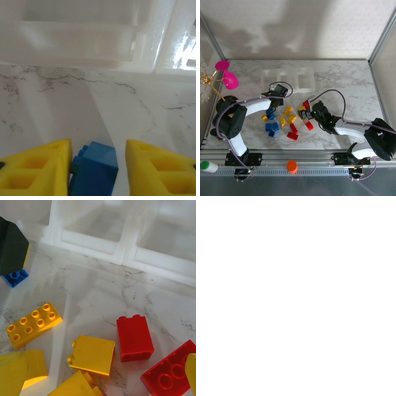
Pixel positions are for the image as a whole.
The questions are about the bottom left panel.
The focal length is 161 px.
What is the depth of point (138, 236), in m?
0.217
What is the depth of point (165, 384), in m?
0.145
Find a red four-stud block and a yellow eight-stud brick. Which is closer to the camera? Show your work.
Red four-stud block: at (134, 336), depth ≈ 16.2 cm
Yellow eight-stud brick: at (34, 322), depth ≈ 20.2 cm
Depths: 16.2 < 20.2
Closer to the camera: red four-stud block
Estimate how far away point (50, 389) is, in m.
0.168
